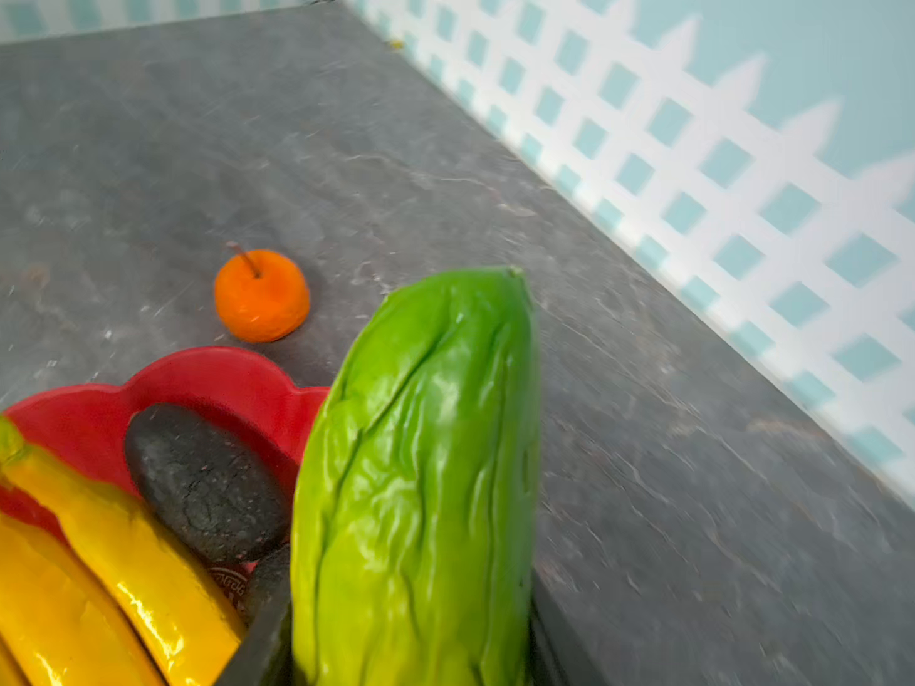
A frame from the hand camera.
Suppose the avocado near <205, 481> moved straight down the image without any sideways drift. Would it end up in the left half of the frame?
yes
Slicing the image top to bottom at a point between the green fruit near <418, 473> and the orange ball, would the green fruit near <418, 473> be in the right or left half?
right
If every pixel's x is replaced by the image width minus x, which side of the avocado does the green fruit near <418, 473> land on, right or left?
left
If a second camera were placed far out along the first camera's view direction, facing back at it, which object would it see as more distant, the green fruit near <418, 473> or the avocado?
the green fruit
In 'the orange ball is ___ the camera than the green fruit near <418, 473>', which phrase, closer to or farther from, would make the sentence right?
farther from
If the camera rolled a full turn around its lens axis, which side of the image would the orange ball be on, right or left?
left
